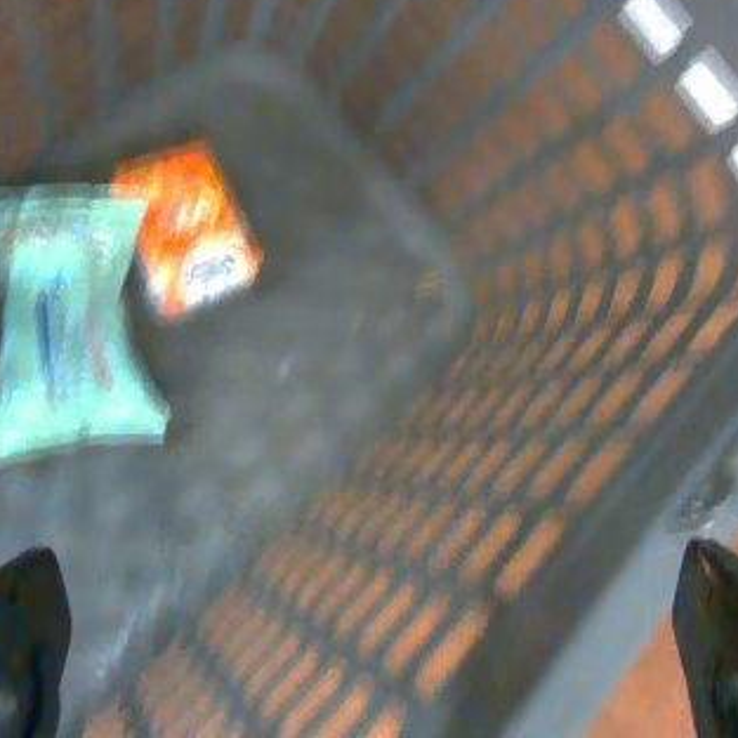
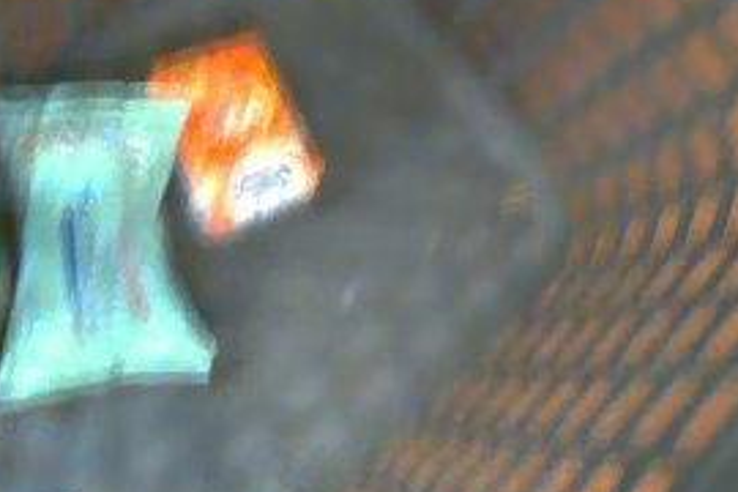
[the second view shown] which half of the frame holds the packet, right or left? left
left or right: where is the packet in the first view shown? left
